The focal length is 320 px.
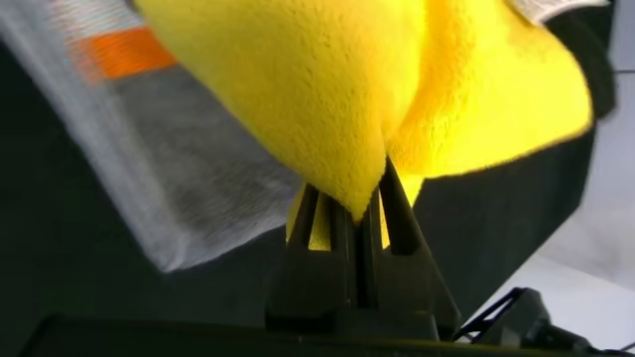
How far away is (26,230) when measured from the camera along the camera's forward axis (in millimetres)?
139

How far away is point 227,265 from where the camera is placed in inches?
7.80

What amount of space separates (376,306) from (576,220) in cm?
70.4

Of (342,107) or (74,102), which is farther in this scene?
(74,102)

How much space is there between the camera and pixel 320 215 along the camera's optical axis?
0.312 ft

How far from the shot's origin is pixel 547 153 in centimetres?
44.8

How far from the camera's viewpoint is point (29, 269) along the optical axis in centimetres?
14.2

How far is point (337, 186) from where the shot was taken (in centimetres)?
9.3

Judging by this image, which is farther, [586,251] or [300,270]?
[586,251]

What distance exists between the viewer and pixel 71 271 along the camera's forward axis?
15.2 cm

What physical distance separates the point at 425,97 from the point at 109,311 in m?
0.184

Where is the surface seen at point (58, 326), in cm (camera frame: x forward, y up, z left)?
(5.4, -2.6, 4.3)

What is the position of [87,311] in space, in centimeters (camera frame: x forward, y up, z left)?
(15.9, -6.8, 11.2)

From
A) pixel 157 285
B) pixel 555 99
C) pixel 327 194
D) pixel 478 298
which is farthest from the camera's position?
pixel 478 298

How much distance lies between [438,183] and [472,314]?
0.691 ft

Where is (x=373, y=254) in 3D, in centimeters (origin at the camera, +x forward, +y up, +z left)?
(8.1, -2.0, -1.6)

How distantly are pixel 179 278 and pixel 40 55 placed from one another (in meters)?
0.126

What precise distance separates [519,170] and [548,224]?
0.158m

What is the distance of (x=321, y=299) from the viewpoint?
7.1cm

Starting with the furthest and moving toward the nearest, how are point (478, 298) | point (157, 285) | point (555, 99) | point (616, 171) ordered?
point (616, 171), point (478, 298), point (157, 285), point (555, 99)

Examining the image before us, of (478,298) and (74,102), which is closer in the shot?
(74,102)

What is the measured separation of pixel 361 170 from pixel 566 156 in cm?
54.6

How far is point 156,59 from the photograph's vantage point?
0.398 ft
